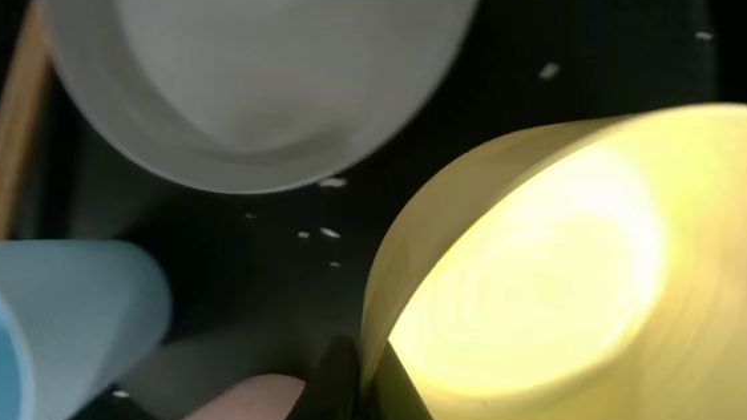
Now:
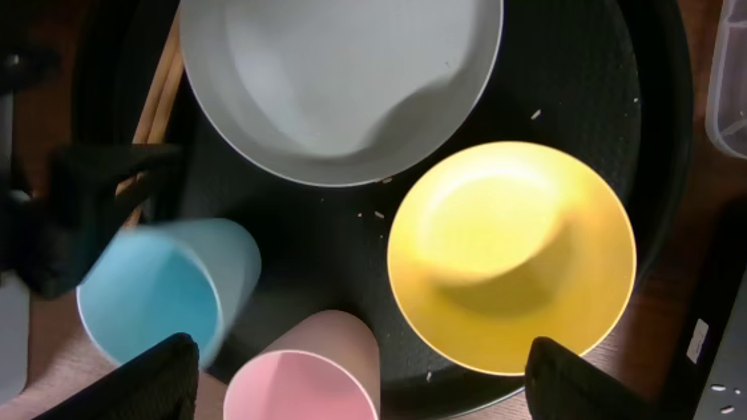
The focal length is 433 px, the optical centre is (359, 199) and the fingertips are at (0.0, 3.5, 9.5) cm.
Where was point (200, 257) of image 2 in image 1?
[2, 293]
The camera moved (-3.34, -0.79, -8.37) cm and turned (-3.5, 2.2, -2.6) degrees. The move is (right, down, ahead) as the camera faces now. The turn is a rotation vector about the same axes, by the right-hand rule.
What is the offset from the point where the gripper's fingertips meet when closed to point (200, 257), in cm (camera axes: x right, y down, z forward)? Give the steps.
Same point in image 1: (2, 293)
Lens distortion: small
Without the rotation = (2, 293) rotated by (3.5, -2.2, 2.6) degrees = (-26, 251)
Disparity in x = -26 - 200 = -226 px
Pixels from centre = -26 - 359 = -385 px
Depth = (focal length · move right - pixels from centre · move ahead) / disparity = (433 · (-3.34) - (-385) · (-8.37)) / (-226) = (-1446.22 - 3222.45) / (-226) = -4668.67 / (-226) = 20.7 cm
Right of the camera = (x - centre x) · depth / focal length = (200 - 359) · 20.7 / 433 = -7.6 cm
Down from the camera = (y - centre y) · depth / focal length = (257 - 199) · 20.7 / 433 = 2.8 cm
From the fingertips = (right, down, depth) - fingertips = (-7.6, 2.8, 20.7) - (0.0, 3.5, 9.5) = (-7.6, -0.7, 11.2) cm
Between the fingers? no
